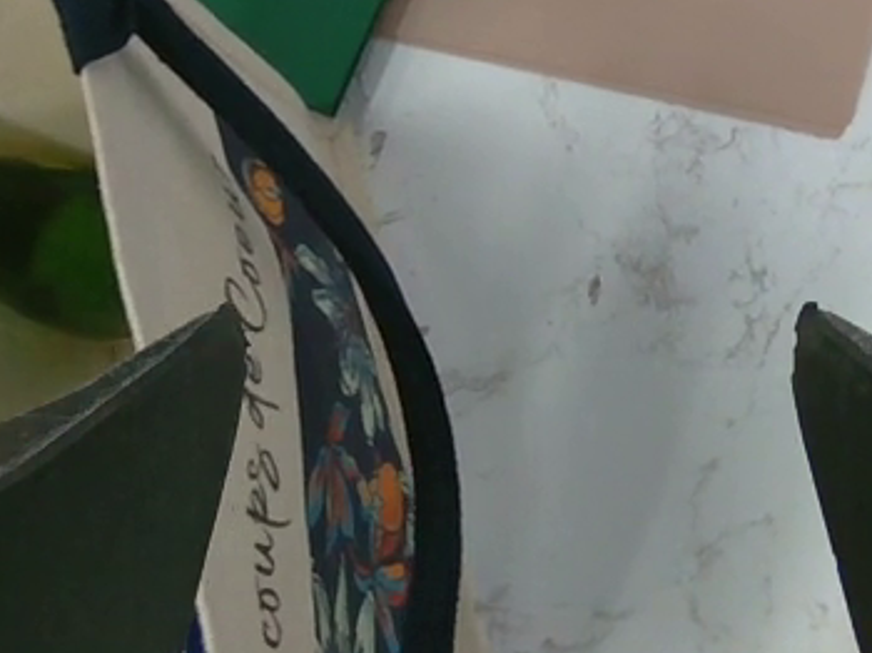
**Question:** How far into the scene is the dark strap at pixel column 110, row 3, counting from the camera (centimetres)?
**Answer:** 21.8 cm

**Question:** The gripper must shift which way to line up with the green bottle at pixel column 21, row 225, left or right?
**Answer:** Left

**Question:** Is the target, the dark strap at pixel column 110, row 3, left or right of where the fingers are?
**Answer:** Left

**Question:** what is distance of the green bottle at pixel column 21, row 225 to the camera
(Unit: centimetres)
**Answer:** 34.3 cm

